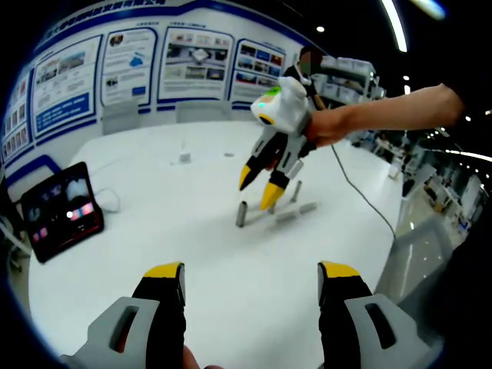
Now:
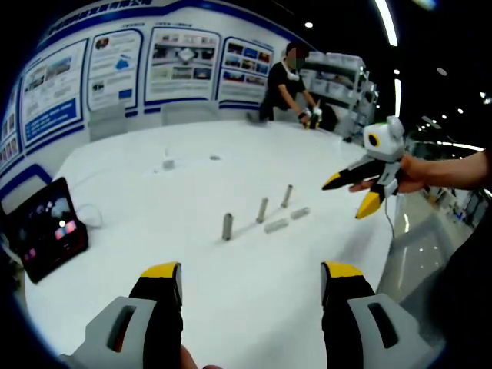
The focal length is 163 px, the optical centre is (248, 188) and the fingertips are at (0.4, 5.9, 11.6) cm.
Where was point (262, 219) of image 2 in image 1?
[273, 210]
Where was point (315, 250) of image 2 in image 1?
[322, 242]
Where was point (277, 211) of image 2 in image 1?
[287, 205]
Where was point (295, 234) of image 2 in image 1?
[303, 228]
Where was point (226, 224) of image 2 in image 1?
[240, 211]
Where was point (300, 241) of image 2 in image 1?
[308, 233]
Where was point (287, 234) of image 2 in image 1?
[296, 226]
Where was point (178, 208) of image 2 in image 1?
[193, 198]
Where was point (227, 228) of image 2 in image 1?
[241, 216]
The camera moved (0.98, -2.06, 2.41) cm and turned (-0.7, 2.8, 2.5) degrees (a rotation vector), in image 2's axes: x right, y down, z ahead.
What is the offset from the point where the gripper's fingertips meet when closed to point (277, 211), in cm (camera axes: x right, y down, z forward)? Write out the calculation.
Same point in image 1: (287, 205)
Lens distortion: small
Corrected for the turn = (287, 205) rotated by (0.7, -2.8, -2.5) degrees = (279, 201)
Parallax in y = 201 - 211 = -10 px
Pixels from centre = 201 - 188 = 13 px
Depth = (focal length * move down - pixels from centre * move ahead) / parallax = (163 * (-2.06) - 13 * 2.41) / (-10) = (-335.78 - 31.33) / (-10) = -367.11 / (-10) = 36.7 cm
Right of the camera ≈ 6.7 cm
Down from the camera ≈ 5.4 cm
From the fingertips = (right, down, depth) - fingertips = (6.7, 5.4, 36.7) - (0.4, 5.9, 11.6) = (6.3, -0.5, 25.1) cm
Between the fingers? no
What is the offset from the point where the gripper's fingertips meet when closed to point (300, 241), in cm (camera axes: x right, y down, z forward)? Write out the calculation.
Same point in image 1: (308, 233)
Lens distortion: too large to triangulate
Estimated depth ≈ 30.0 cm
Right of the camera ≈ 10.2 cm
Down from the camera ≈ 10.6 cm
From the fingertips = (right, down, depth) - fingertips = (10.2, 10.6, 30.0) - (0.4, 5.9, 11.6) = (9.8, 4.7, 18.4) cm
Between the fingers? no
